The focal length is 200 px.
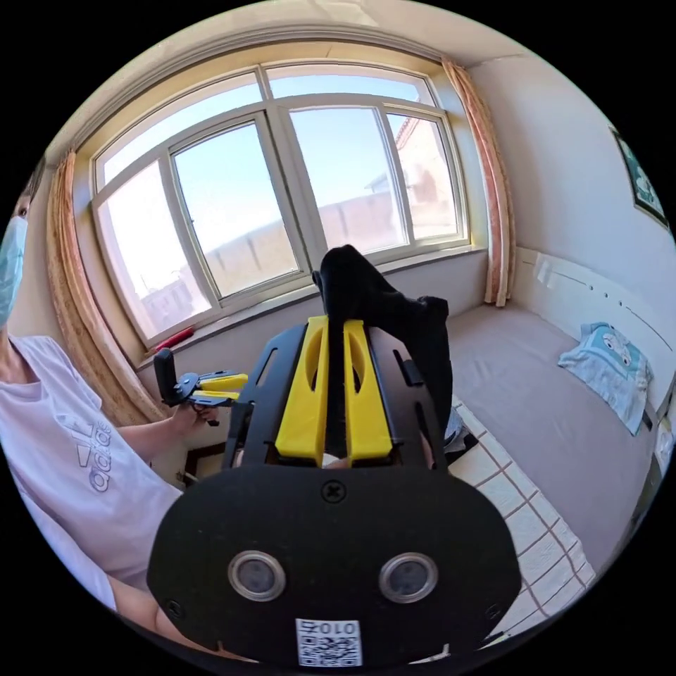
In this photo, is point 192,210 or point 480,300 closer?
point 192,210

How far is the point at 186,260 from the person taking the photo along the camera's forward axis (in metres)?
1.020

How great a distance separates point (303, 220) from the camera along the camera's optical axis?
1157mm

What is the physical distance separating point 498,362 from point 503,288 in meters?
0.799

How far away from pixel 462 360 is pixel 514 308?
0.967 meters

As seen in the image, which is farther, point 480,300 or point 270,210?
point 480,300

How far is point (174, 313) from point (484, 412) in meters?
2.037

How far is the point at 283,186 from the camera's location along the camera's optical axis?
3.355ft

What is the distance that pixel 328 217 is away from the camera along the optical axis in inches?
47.69

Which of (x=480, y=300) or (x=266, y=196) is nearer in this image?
(x=266, y=196)

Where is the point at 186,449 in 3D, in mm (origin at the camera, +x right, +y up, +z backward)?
(-1345, -947, -1274)

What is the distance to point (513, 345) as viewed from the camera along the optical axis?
1.060 metres

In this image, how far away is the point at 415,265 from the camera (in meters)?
1.254

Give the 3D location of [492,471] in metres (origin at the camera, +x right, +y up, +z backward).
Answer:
(0.628, -0.526, -0.548)

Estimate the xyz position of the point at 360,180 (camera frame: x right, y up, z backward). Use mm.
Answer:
(157, 1163, -1135)

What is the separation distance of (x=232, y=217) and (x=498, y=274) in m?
2.120

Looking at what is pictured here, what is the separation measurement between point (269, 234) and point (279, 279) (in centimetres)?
32.4

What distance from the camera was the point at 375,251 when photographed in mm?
1355

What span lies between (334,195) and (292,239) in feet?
1.414

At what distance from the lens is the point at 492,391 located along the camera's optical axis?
86.4cm

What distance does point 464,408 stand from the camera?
33.33 inches
